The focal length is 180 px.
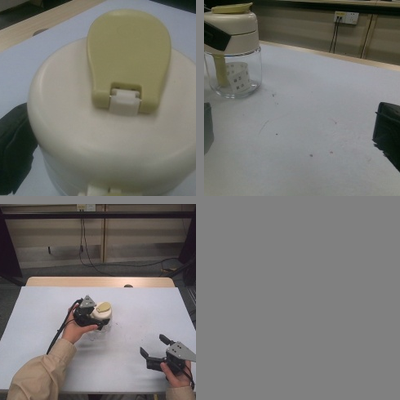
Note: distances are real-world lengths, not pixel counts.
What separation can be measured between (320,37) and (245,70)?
139.7 centimetres

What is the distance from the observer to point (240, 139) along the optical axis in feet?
0.63

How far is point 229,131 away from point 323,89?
0.17 m

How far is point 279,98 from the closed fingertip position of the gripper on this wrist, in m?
0.16

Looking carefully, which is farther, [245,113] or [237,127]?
[245,113]

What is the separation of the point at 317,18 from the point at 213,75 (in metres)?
1.39

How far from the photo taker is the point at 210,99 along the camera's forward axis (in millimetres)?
251

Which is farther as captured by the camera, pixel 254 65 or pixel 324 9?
pixel 324 9

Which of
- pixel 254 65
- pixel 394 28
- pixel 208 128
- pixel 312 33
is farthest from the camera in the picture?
pixel 312 33

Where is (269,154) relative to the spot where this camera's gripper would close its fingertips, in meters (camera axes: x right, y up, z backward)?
(-0.026, -0.051, -0.066)

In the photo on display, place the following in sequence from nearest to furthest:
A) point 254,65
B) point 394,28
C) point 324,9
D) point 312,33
point 254,65 < point 324,9 < point 394,28 < point 312,33

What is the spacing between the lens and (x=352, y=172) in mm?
171

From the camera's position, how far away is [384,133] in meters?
0.09

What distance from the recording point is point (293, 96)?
277 millimetres

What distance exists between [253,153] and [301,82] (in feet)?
0.56

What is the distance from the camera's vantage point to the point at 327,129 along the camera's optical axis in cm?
21.9

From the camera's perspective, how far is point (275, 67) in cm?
37.0

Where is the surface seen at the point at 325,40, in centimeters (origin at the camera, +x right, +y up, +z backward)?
(19.0, 48.6, -153.6)

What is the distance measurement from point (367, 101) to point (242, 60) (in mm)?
193

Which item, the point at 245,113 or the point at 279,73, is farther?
the point at 279,73

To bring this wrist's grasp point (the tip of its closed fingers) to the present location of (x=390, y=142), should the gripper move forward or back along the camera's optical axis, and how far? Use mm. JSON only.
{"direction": "back", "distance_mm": 26}

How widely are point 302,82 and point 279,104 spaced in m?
0.08

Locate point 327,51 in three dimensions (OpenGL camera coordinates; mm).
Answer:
(215, 405, -1574)

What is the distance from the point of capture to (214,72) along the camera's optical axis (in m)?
0.23

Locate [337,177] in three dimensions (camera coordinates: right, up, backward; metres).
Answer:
(0.031, -0.072, -0.165)

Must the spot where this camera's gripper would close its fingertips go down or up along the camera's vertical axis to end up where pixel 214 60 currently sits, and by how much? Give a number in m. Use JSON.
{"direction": "up", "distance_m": 0.057}

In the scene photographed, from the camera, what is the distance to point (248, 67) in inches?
9.61
